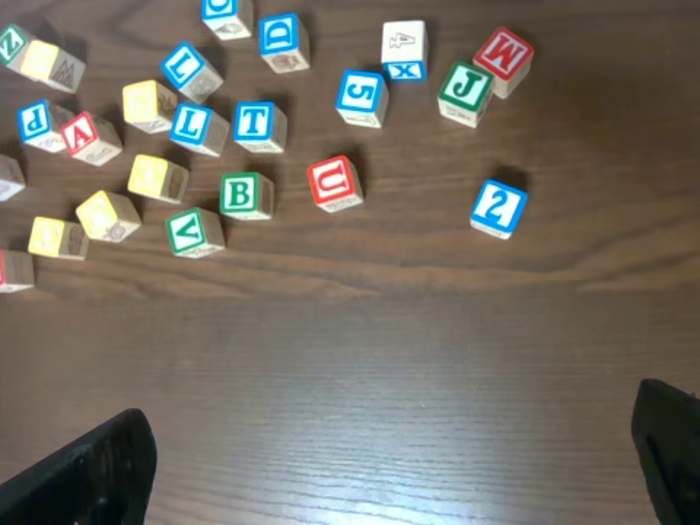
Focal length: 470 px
pixel (9,470) depth from viewpoint:
16.7 inches
3D dist pixel (535,250) to pixel (162,290):
11.7 inches
range pixel (616,413) to pixel (627,410):
0.3 inches
viewer distance to pixel (311,379):
14.3 inches
est. distance pixel (9,470) to pixel (311,379):
11.3 inches
pixel (616,413) z-depth:
12.1 inches
